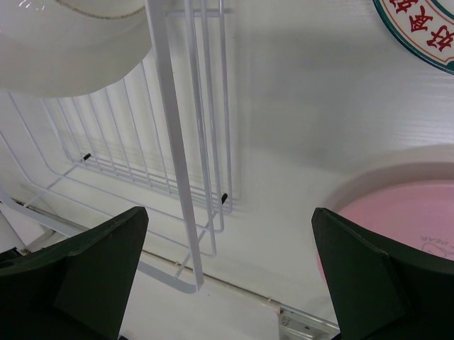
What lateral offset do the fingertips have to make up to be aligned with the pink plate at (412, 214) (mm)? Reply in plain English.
The horizontal offset in the image from the tool tip to the pink plate at (412, 214) is 151mm to the right.

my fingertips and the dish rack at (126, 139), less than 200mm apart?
No

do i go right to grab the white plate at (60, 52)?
No

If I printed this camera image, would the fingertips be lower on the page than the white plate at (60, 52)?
Yes.

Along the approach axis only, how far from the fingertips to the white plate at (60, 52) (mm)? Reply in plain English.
Ignoring sideways offset, the white plate at (60, 52) is ahead of the fingertips along the gripper's axis by 64mm.

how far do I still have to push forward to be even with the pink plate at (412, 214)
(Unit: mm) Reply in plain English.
The pink plate at (412, 214) lies ahead of the gripper tips, along the gripper axis, by 41mm.

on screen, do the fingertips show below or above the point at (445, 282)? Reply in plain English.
The fingertips appear above the point at (445, 282) in the camera image.

